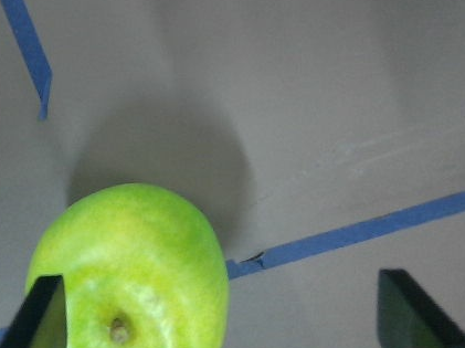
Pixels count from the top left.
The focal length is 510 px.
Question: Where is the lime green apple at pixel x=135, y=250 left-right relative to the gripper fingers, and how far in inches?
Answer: Roughly 1 in to the left for the lime green apple at pixel x=135, y=250.

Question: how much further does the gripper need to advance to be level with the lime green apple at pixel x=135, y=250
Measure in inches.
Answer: 1 in ahead.

